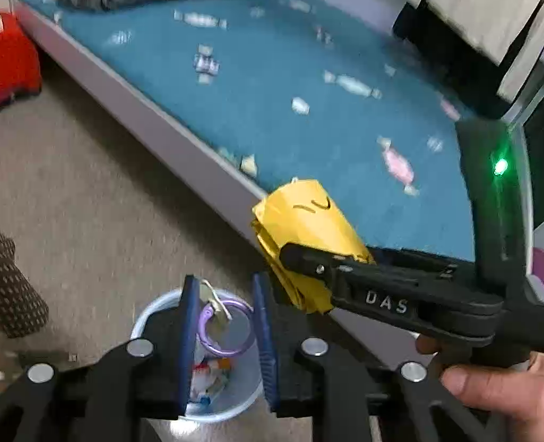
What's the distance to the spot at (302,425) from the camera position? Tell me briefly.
The spot at (302,425) has a depth from the camera of 0.73 m.
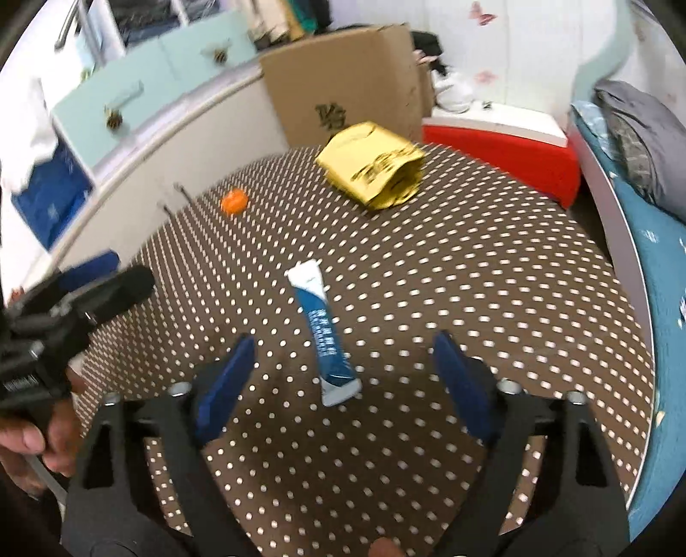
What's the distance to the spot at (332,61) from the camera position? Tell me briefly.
The spot at (332,61) has a depth from the camera of 0.60 m.
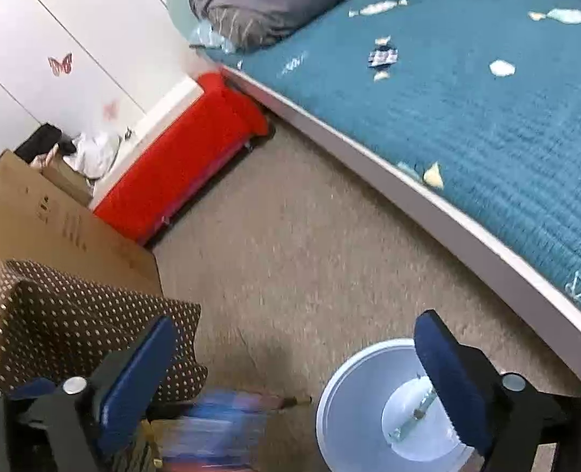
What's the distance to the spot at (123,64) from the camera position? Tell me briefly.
The spot at (123,64) has a depth from the camera of 1.24 m.
